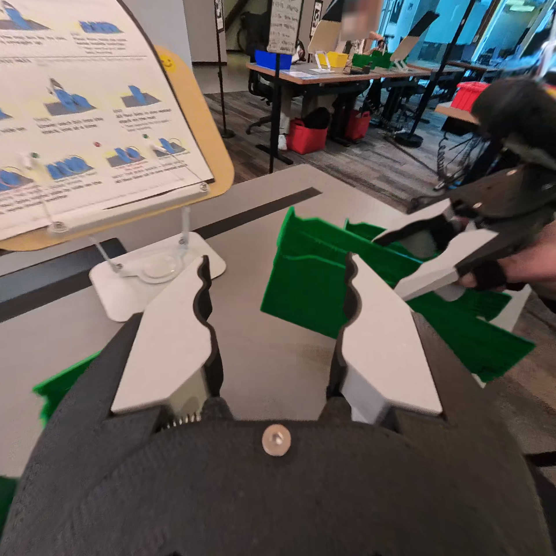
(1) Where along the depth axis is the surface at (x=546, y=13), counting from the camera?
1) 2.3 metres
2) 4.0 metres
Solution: 2
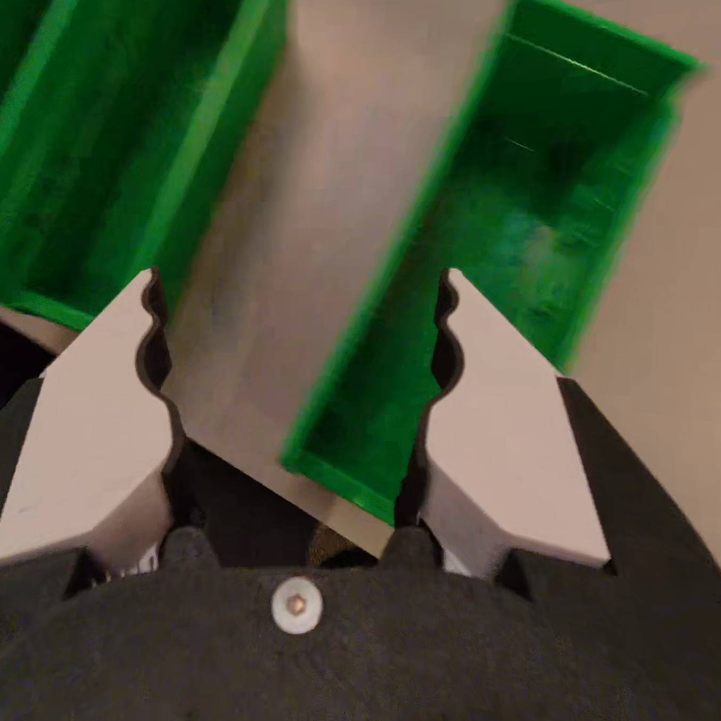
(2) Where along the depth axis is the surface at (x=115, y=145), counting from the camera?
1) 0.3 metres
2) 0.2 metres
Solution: 1
